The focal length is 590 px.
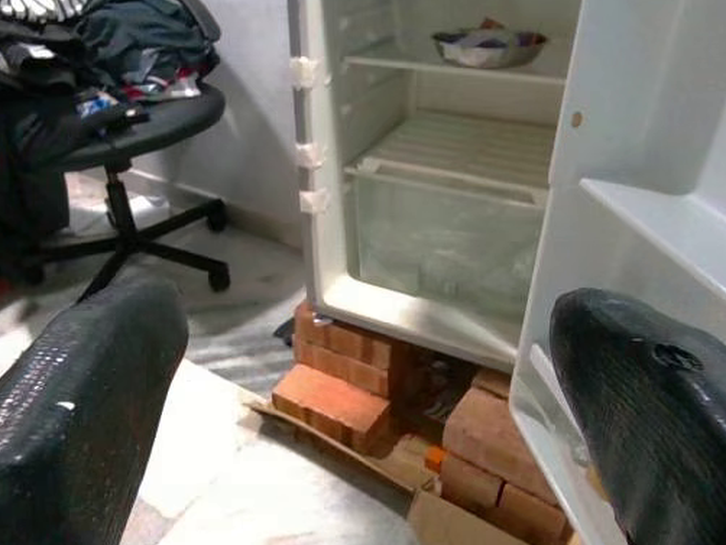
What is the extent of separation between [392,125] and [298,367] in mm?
455

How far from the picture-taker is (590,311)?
0.09 m

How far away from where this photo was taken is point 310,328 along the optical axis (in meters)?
1.01

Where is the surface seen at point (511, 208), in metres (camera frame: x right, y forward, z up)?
(0.207, 0.837, 0.089)

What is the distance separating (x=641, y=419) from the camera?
75 mm

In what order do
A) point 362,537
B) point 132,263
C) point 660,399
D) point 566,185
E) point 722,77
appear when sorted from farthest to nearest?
point 132,263 > point 362,537 > point 566,185 > point 722,77 > point 660,399

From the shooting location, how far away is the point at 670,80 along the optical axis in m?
0.51

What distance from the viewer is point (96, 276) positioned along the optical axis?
1.26m

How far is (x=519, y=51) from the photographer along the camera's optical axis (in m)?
0.75

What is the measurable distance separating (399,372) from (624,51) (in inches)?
24.59

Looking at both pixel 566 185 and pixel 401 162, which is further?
pixel 401 162

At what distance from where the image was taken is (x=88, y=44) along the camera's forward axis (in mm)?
1074

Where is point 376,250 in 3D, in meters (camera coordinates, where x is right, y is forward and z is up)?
(0.022, 0.965, 0.035)

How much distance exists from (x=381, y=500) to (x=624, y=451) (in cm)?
90.1

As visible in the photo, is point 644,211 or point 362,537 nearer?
point 644,211

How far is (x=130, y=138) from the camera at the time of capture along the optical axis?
3.474ft

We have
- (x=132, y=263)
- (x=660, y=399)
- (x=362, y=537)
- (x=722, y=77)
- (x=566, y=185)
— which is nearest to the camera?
(x=660, y=399)

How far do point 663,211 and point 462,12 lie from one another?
55.2cm

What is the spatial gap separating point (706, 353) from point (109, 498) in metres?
0.07

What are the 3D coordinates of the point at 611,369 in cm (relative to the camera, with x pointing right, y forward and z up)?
(3.4, 8.2, -1.3)

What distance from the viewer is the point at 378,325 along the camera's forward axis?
0.94m

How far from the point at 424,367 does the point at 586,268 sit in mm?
493
